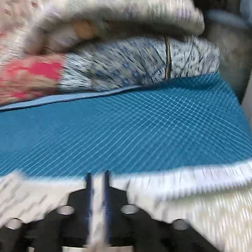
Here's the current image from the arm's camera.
Estimate how far from the lens the mat seen at (x=96, y=135) is.
(1) 312 millimetres
(2) 684 millimetres
(1)

farther from camera: the point at (x=40, y=161) or the point at (x=132, y=65)?
(1) the point at (x=132, y=65)
(2) the point at (x=40, y=161)
(1)

Check whether the point at (x=132, y=231) lies at a greater depth than the point at (x=191, y=151).
(1) Yes
(2) No
(2)

Which object lies further away from the lens, the point at (x=19, y=80) or the point at (x=182, y=224)?
(1) the point at (x=19, y=80)
(2) the point at (x=182, y=224)
(1)

Quick one: depth of the point at (x=29, y=195)?
(1) 343 millimetres
(2) 186 millimetres
(2)

